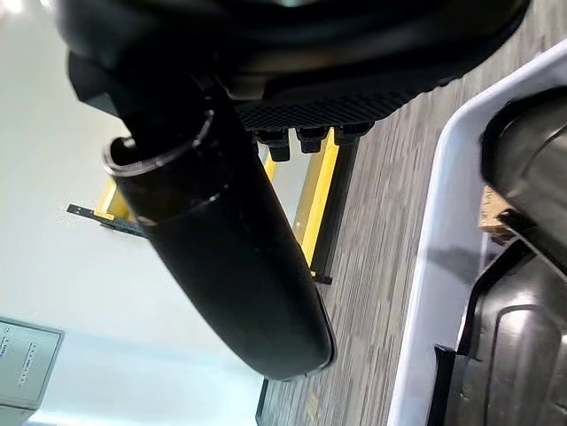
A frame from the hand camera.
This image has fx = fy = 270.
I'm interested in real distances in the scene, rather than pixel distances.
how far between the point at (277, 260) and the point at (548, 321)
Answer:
13.2 in
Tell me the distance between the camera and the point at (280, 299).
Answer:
2.8 in
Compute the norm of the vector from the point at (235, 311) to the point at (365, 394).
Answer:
48.5 in
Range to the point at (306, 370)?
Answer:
3.5 in
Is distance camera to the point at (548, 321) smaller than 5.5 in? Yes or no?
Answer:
no
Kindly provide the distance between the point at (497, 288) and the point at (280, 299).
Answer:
14.1 in
